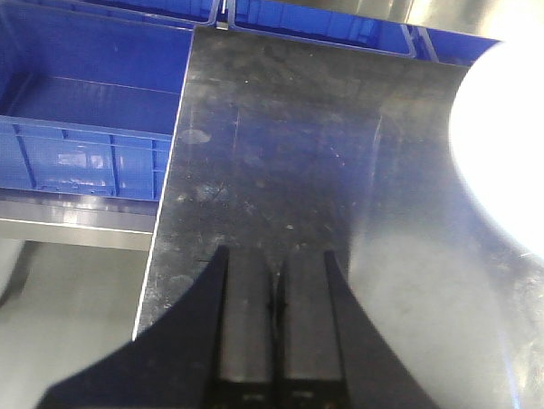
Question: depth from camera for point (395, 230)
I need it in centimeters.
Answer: approx. 35cm

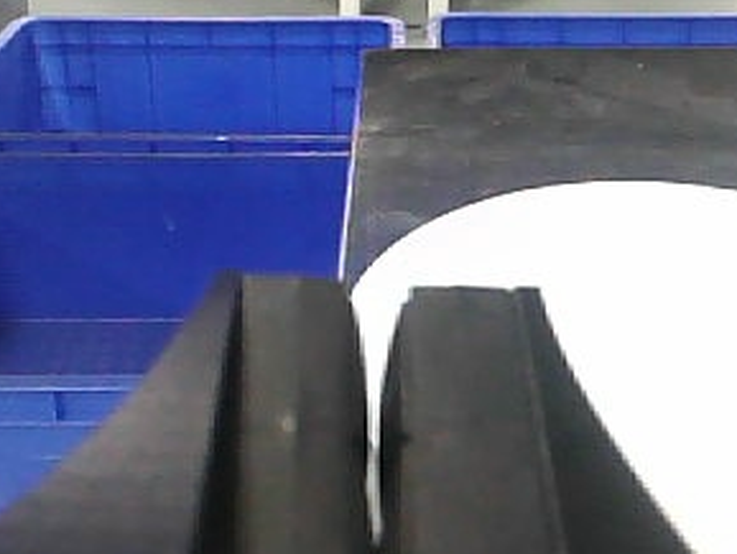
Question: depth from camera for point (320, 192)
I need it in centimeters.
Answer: approx. 109cm

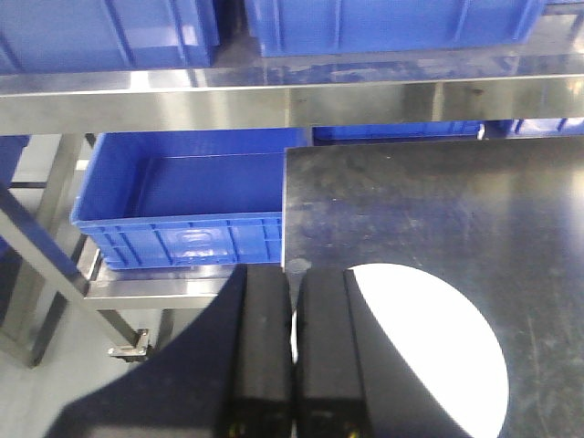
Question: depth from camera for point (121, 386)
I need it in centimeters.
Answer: approx. 6cm

